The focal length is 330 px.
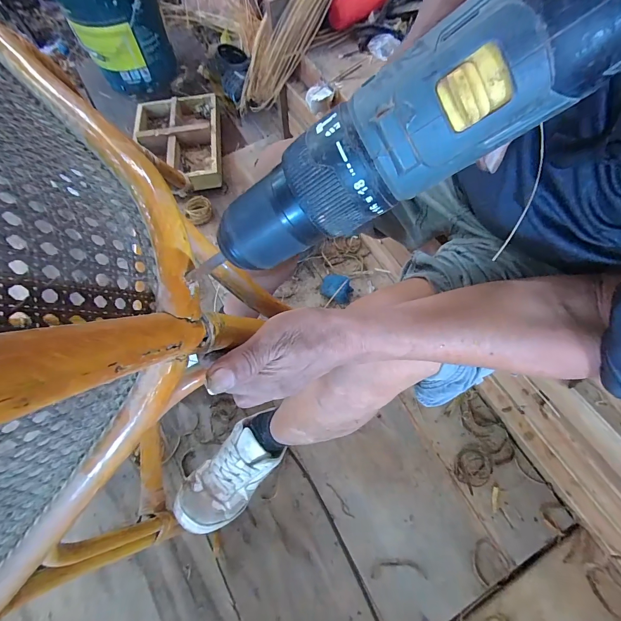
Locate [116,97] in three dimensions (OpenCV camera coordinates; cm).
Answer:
(-68.9, -75.6, 115.9)

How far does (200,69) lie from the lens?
119.6 centimetres

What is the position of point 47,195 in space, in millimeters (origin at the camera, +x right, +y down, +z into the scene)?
(-139, -61, 172)

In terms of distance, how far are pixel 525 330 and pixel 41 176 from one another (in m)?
0.334

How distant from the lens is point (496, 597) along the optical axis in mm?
575

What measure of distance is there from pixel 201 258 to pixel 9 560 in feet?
0.911

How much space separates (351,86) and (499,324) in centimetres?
63.1

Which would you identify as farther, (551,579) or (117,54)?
(117,54)

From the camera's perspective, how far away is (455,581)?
581mm

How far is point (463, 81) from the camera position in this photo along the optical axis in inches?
4.16

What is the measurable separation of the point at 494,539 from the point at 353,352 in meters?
0.610

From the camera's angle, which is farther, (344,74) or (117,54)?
(117,54)

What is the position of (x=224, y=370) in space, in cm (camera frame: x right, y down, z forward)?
(-5.8, 4.0, 21.9)

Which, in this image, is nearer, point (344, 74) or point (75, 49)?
point (344, 74)

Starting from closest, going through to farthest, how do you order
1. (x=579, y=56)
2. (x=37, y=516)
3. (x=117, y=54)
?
(x=579, y=56) < (x=37, y=516) < (x=117, y=54)

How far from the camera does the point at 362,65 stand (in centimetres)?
67.8

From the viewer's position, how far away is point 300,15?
67.8cm

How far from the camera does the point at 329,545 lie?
0.615m

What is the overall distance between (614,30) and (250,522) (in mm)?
753

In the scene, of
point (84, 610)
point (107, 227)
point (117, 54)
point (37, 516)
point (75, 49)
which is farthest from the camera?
point (75, 49)

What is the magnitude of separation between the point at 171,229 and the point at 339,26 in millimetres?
780

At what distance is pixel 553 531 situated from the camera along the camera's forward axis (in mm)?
607

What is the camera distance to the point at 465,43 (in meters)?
0.106
